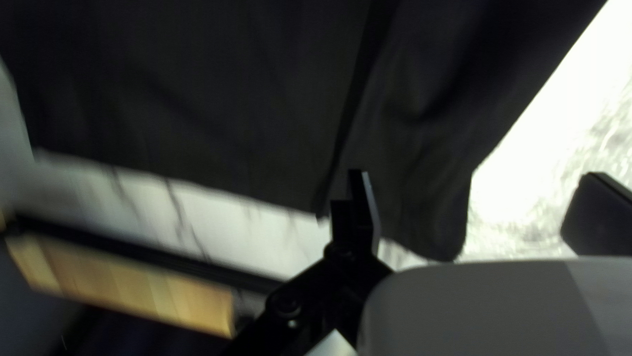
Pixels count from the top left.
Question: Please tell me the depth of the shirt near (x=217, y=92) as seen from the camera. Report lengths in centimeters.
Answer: 23.7 cm.

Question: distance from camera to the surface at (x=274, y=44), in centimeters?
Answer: 20.9 cm.

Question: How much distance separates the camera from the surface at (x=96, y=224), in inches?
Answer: 14.0 in.

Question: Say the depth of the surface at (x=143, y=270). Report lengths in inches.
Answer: 16.2 in.

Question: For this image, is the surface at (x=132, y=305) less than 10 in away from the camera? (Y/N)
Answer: N.

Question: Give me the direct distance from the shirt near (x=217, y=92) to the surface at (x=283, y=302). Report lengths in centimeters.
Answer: 18.2 cm.

